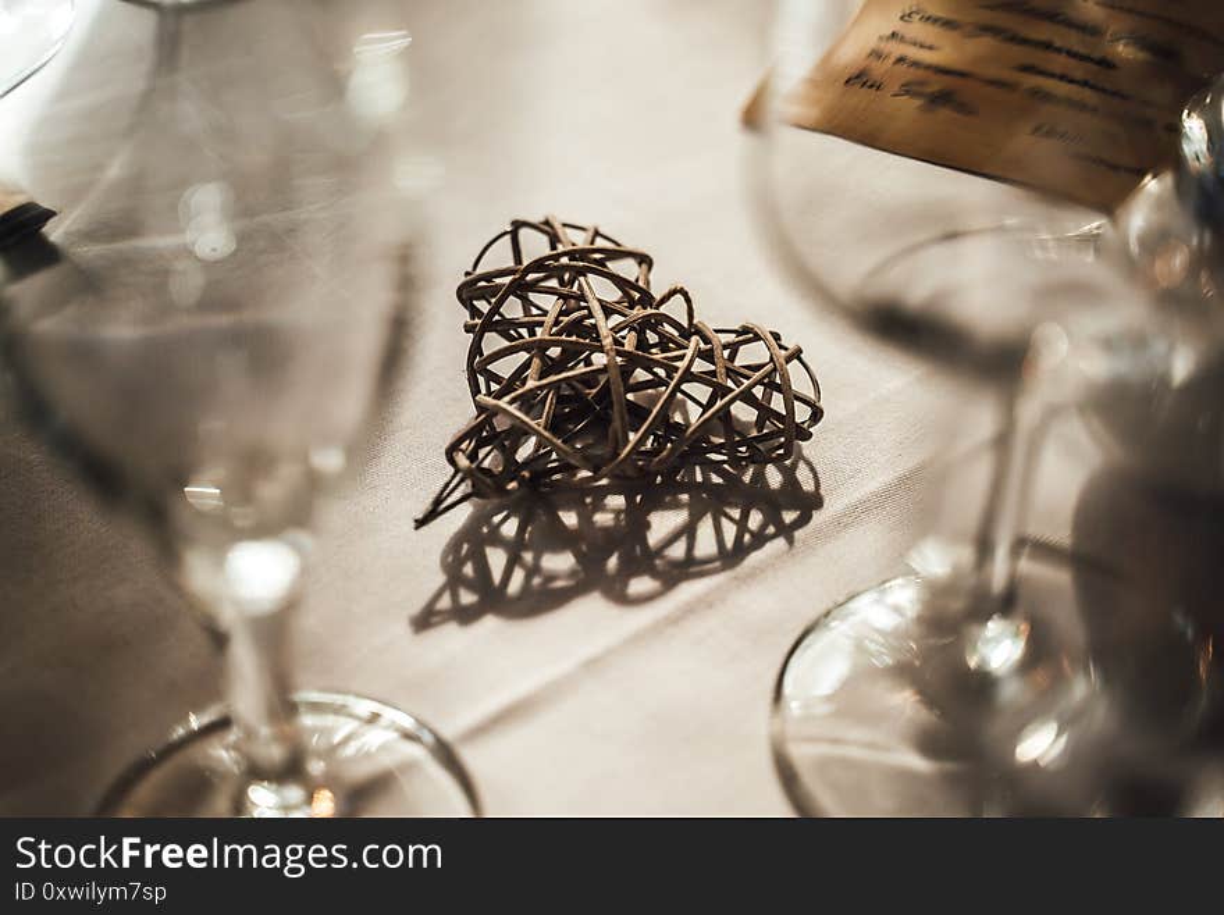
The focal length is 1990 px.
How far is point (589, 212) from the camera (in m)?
0.42
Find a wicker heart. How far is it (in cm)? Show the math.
Pixel: (608, 373)
Edge pixels: (469, 348), (822, 412)
Apparent size = sqrt((822 - 469)**2 + (412 - 348)**2) = 359 px
Real size ~ 6.4 cm
Distance from the camera = focal length * real size / apparent size = 1990 * 6.4 / 359 = 35.5 cm
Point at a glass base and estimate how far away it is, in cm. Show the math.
Pixel: (964, 704)
Edge pixels: (776, 712), (1198, 695)
Apparent size = sqrt((1198 - 776)**2 + (712 - 695)**2) = 422 px
Real size ~ 6.8 cm
Distance from the camera = focal length * real size / apparent size = 1990 * 6.8 / 422 = 32.1 cm
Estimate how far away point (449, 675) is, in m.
0.33
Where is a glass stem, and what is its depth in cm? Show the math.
Pixel: (1009, 502)
Edge pixels: (989, 616), (1025, 385)
Apparent size = sqrt((1025 - 989)**2 + (616 - 385)**2) = 234 px
Real size ~ 4.1 cm
Distance from the camera = focal length * real size / apparent size = 1990 * 4.1 / 234 = 34.9 cm
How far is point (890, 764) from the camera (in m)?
0.31
